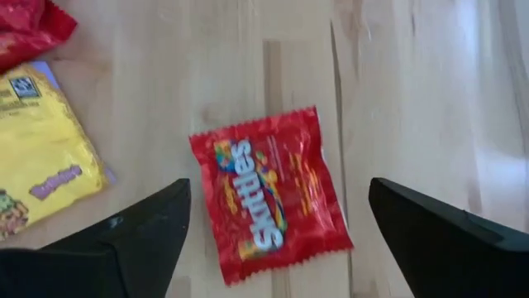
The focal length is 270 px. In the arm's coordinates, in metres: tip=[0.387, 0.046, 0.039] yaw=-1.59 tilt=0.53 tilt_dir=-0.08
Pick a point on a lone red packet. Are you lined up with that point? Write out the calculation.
Lone red packet: pixel (269, 194)
Going straight down, the gripper lands at: (279, 193)
Gap right in the picture ~ -0.006 m
Gap up in the picture ~ -0.001 m
Picture right, in the arm's axes = (cos(yaw), sin(yaw)) = (cos(-1.59), sin(-1.59)) = (-0.019, -1.000)
Picture up, in the arm's axes = (-sin(yaw), cos(yaw)) = (1.000, -0.019)
Move = gap right * picture right + gap up * picture up = -0.006 * (-0.019, -1.000) + (-0.001) * (1.000, -0.019) = (-0.001, 0.006) m
New position = tip + move = (0.387, 0.046) + (-0.001, 0.006) = (0.386, 0.052) m
Distance to move = sqrt((-0.001)**2 + 0.006**2) = 0.006 m
Lined up (within 0.02 m)? 0.006 < 0.02, so yes
